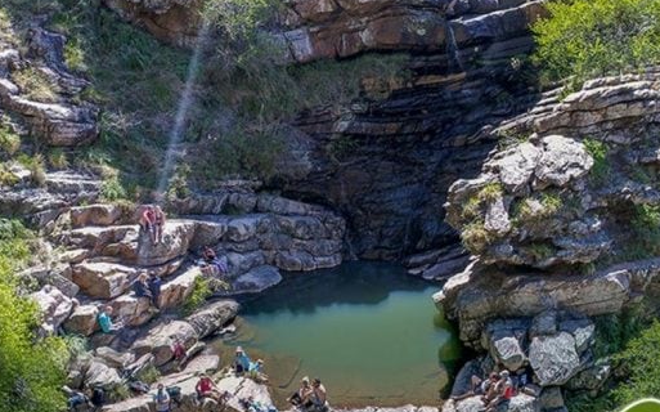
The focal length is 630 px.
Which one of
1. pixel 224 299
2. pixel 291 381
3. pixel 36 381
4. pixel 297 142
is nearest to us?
pixel 36 381

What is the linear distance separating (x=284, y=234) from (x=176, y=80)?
10.7 m

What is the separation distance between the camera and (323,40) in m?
38.1

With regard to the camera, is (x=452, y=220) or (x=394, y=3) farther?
(x=394, y=3)

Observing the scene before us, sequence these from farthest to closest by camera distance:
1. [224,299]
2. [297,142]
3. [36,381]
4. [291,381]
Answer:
[297,142], [224,299], [291,381], [36,381]

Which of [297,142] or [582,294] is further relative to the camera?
[297,142]

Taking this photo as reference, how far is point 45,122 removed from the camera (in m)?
29.1

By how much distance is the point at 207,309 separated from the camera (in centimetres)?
2714

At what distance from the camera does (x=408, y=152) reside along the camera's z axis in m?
38.2

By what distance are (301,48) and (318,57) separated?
3.78ft

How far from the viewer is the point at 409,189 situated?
124 feet

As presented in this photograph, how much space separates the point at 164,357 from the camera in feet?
78.8

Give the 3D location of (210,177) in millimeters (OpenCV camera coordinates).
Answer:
(-6273, -1498, 33280)

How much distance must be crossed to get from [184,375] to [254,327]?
475 centimetres

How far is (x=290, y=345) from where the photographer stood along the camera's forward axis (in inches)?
1024

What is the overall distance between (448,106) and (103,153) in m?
19.9

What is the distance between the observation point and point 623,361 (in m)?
22.7

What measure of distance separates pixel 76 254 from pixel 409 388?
1432 cm

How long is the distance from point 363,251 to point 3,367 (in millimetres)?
21273

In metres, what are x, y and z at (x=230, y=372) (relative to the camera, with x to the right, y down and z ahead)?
(-3.69, 6.22, 23.31)

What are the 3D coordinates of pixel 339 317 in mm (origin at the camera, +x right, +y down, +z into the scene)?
(417, 5112, 28670)

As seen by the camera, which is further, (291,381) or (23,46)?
(23,46)

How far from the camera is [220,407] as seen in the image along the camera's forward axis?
21.0 metres
